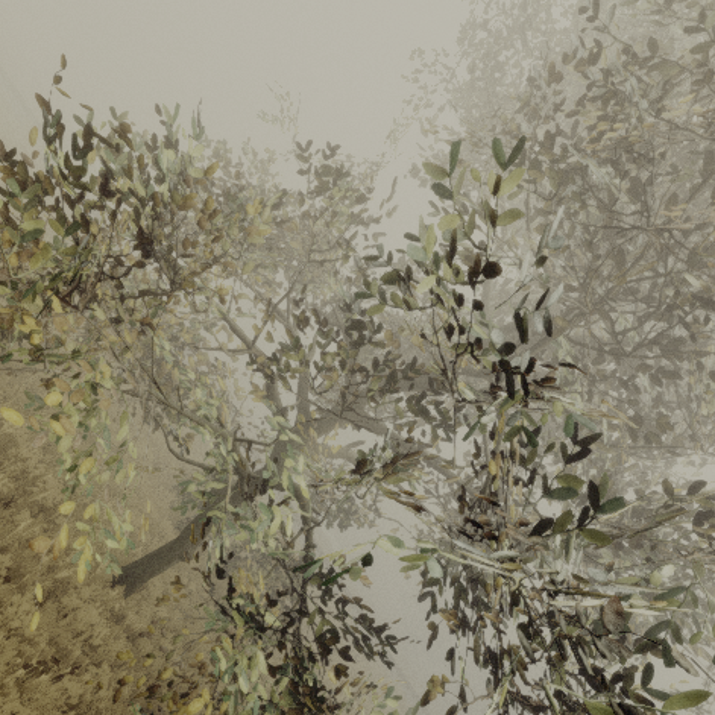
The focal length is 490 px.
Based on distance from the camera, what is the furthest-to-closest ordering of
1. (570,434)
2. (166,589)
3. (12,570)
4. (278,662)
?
(278,662)
(166,589)
(12,570)
(570,434)

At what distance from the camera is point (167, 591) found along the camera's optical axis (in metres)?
11.3

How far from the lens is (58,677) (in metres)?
7.08

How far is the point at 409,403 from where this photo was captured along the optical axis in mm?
6176

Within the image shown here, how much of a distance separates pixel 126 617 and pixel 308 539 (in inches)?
173

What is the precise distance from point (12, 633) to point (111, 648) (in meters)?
1.56

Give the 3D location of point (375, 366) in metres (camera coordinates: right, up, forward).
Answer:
(0.24, -0.13, 6.30)

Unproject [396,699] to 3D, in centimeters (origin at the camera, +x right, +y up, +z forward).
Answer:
(54, -463, 642)

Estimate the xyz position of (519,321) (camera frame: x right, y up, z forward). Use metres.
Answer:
(0.87, 0.19, 2.59)

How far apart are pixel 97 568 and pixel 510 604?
809 centimetres

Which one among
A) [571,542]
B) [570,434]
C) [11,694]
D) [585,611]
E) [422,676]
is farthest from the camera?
[422,676]

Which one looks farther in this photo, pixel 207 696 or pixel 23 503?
pixel 23 503

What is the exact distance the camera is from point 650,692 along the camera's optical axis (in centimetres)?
340

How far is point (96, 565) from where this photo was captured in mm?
9207

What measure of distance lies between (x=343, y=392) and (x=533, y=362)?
14.4ft

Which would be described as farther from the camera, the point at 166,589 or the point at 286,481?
the point at 166,589

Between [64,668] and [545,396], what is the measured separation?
8.31 meters

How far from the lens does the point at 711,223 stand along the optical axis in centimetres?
471

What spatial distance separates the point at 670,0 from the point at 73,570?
10679mm

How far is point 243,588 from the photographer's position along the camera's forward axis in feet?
18.9

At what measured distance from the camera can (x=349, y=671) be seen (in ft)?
70.1

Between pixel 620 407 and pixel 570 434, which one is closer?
pixel 570 434
